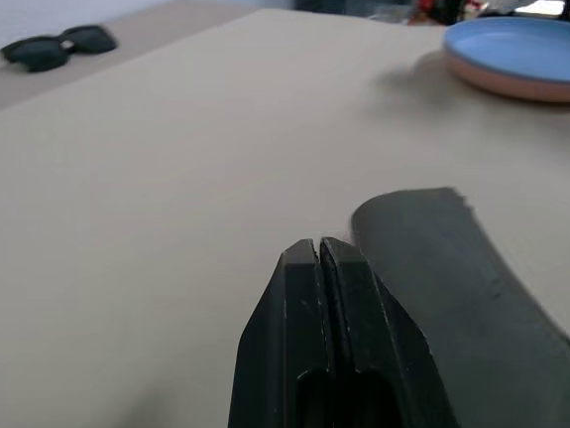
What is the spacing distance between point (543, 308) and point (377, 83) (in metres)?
0.281

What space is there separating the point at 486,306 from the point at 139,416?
150 mm

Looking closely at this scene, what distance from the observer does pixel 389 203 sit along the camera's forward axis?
0.235 metres

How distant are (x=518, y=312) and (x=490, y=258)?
1.28 inches

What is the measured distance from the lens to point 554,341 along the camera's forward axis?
161 mm

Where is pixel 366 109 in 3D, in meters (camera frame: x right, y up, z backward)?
(0.072, 0.092, -0.349)

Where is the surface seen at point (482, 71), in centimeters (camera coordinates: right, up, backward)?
(18.2, 13.1, -36.2)

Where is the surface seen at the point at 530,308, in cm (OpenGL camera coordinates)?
(10.9, -4.2, -17.4)

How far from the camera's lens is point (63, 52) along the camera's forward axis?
48.6 centimetres

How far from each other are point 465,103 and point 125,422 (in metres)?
0.356

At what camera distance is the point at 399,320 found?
0.067m

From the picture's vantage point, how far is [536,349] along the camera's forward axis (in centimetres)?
15.8

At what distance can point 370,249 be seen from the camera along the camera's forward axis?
202 mm

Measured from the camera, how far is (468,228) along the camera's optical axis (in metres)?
0.215

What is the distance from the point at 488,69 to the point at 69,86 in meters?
0.424

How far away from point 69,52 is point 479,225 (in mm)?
538

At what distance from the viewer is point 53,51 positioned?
472mm

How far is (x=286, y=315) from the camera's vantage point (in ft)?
0.214
